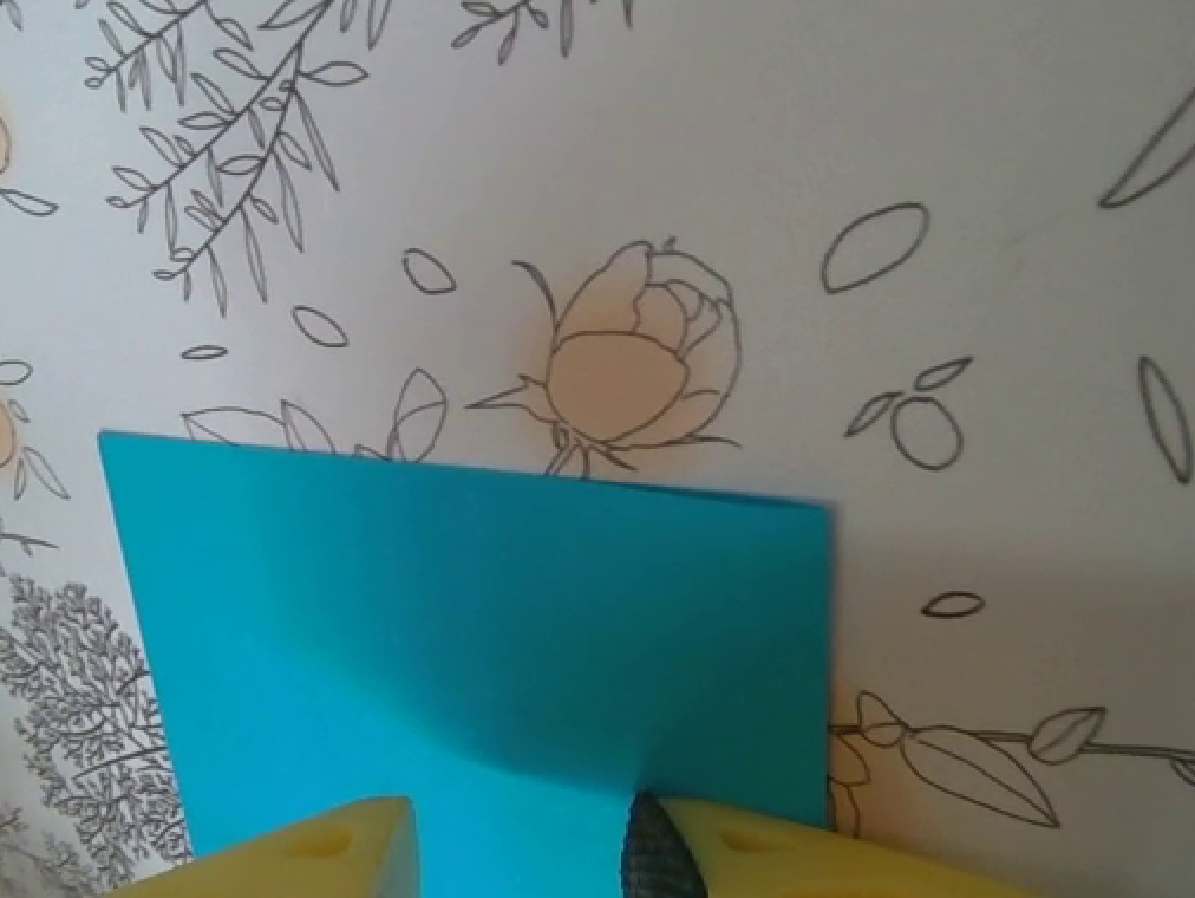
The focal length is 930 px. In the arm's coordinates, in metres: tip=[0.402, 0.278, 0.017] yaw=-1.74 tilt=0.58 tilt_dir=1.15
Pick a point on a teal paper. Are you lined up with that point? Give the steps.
Teal paper: pixel (513, 653)
Where the gripper would land: (561, 810)
Error right in the picture ≈ -0.005 m
Error up in the picture ≈ 0.017 m
Picture right, in the arm's axes = (cos(yaw), sin(yaw)) = (cos(-1.74), sin(-1.74)) = (-0.168, -0.986)
Picture up, in the arm's axes = (-sin(yaw), cos(yaw)) = (0.986, -0.168)
Move = error right * picture right + error up * picture up = -0.005 * (-0.168, -0.986) + 0.017 * (0.986, -0.168) = (0.018, 0.002) m
New position = tip + move = (0.402, 0.278) + (0.018, 0.002) = (0.420, 0.280) m
Length of the move = sqrt(0.018^2 + 0.002^2) = 0.018 m
Lined up (within 0.02 m)? 0.018 < 0.02, so yes
